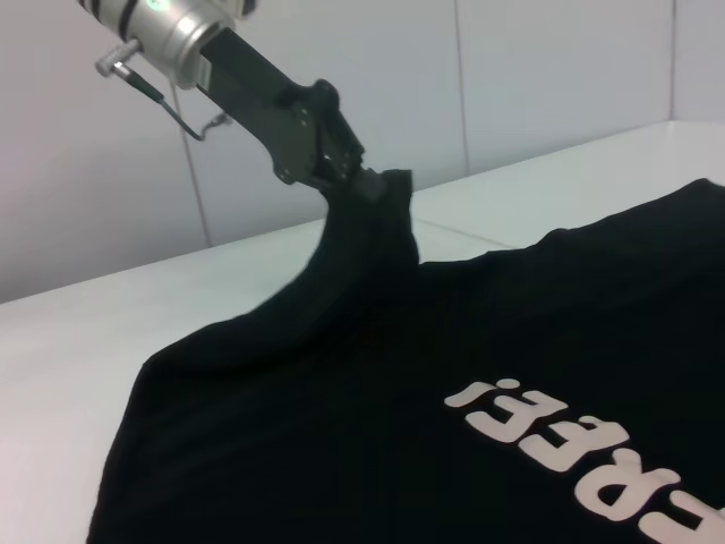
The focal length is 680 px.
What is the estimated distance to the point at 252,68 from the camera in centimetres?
49.6

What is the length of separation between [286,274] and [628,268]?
1.050 ft

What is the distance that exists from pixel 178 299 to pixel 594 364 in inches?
15.66

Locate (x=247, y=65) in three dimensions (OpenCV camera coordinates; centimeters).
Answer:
(-8.8, -15.0, 49.7)

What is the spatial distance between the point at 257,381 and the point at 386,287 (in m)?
0.135

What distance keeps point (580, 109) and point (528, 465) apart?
84.8 centimetres

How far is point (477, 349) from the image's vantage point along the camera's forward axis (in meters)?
0.471

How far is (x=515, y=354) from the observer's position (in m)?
0.462

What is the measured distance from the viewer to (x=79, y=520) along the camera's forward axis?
37.0 centimetres

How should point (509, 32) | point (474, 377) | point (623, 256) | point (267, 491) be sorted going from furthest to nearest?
point (509, 32) → point (623, 256) → point (474, 377) → point (267, 491)

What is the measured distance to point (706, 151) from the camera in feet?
3.085

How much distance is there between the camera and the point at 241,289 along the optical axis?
666 mm

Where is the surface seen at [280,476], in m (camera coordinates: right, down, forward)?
(-0.048, 0.108, 0.367)

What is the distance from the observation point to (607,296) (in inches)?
20.93

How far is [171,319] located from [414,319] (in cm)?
23.3

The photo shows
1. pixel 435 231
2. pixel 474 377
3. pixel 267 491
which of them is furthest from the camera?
pixel 435 231

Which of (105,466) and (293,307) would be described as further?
(293,307)

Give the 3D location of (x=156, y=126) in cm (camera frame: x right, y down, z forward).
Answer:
(-24.9, -17.3, 81.0)

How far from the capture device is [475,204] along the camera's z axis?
839mm

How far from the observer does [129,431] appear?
425 mm

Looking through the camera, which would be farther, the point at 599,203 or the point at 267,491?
the point at 599,203

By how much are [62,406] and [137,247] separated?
36.9 centimetres
